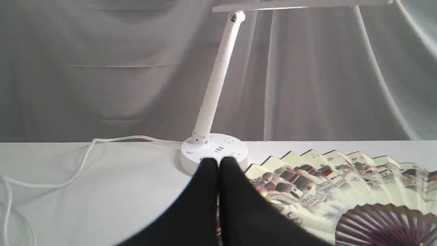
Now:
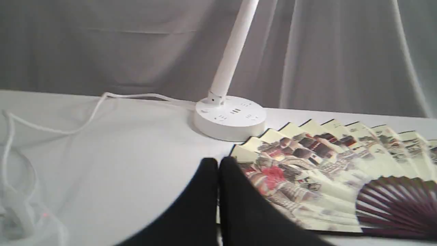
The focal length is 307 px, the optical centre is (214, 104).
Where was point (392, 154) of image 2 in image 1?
[366, 181]
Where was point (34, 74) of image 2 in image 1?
[18, 115]
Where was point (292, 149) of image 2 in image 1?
[274, 184]
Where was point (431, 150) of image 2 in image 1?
[403, 174]
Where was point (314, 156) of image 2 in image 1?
[295, 190]
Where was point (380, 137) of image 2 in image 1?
[355, 164]
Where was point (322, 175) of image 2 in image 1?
[303, 209]
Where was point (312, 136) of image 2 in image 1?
[292, 169]
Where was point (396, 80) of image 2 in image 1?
[371, 98]
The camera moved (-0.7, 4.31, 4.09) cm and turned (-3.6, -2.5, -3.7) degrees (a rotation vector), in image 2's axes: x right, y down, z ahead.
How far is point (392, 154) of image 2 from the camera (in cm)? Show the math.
Same point in image 1: (366, 181)
Lens distortion: small
Corrected for the turn = (366, 181) rotated by (3.6, 2.5, 3.7) degrees = (376, 172)
Parallax in y = 172 - 154 = 18 px
Pixels from centre = 172 - 104 = 68 px
Depth = (focal length × move down - pixels from centre × move ahead) / parallax = (307 × 4.31 - 68 × 4.09) / 18 = (1323.17 - 278.12) / 18 = 1045.05 / 18 = 58.1 cm
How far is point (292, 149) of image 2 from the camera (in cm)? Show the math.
Same point in image 1: (274, 184)
Lens distortion: small
Corrected for the turn = (274, 184) rotated by (3.6, 2.5, 3.7) degrees = (282, 168)
Parallax in y = 168 - 149 = 19 px
Pixels from centre = 168 - 104 = 64 px
Depth = (focal length × move down - pixels from centre × move ahead) / parallax = (307 × 4.31 - 64 × 4.09) / 19 = (1323.17 - 261.76) / 19 = 1061.41 / 19 = 55.9 cm
